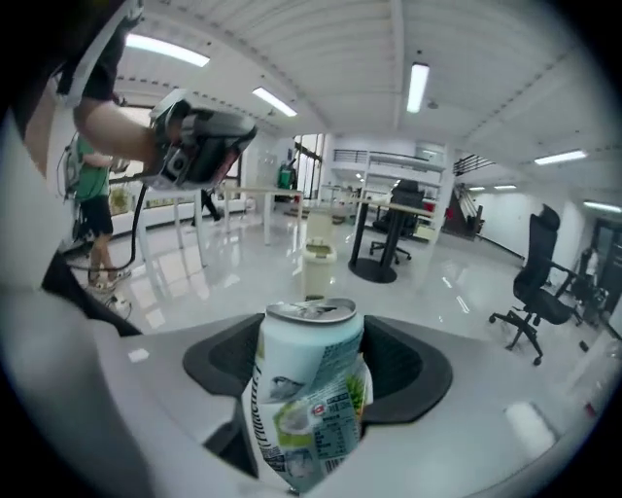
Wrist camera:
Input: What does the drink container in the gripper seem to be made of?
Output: It seems to be made of thin metal.
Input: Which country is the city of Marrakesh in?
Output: Morocco
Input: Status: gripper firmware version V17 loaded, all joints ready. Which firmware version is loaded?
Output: V17
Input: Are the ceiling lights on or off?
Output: They are on.
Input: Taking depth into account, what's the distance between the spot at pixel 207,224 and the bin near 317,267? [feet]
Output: 10.1 ft.
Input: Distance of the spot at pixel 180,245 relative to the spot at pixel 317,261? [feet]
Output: 6.3 ft.
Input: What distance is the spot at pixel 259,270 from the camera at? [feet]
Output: 4.5 ft.
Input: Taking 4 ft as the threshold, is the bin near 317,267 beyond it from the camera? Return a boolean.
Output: False
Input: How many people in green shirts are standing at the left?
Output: There is one person in a green shirt at the left.
